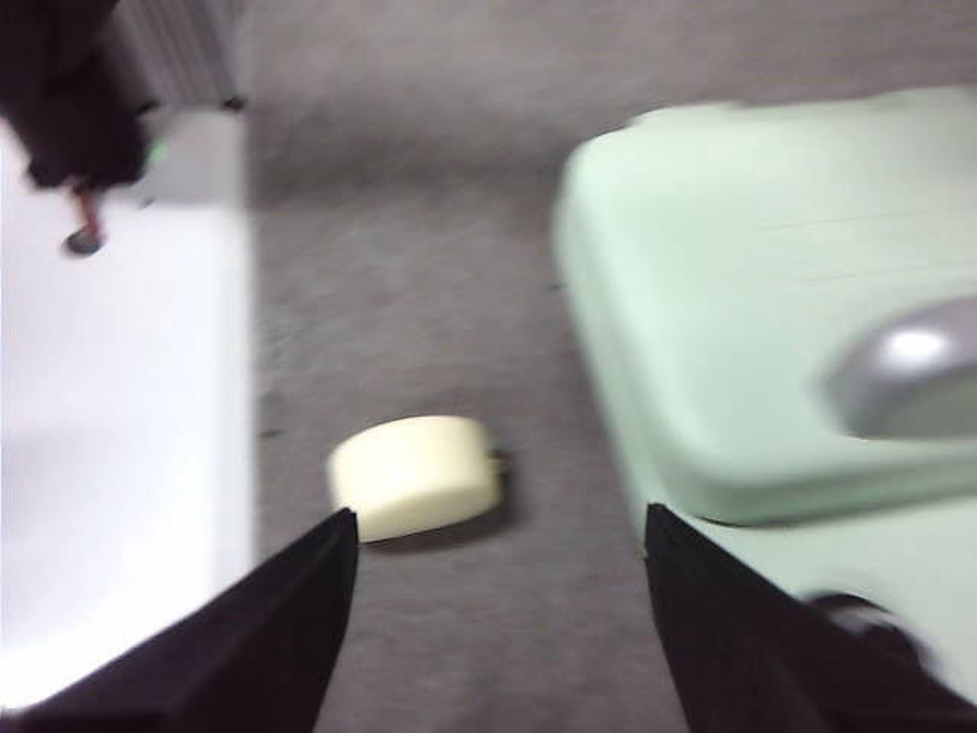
gripper has to go right for the smooth bun? nope
Forward distance along the gripper's pointing direction, fingertips to the smooth bun? [centimetres] Reply in plain English. Looks like 11.5 centimeters.
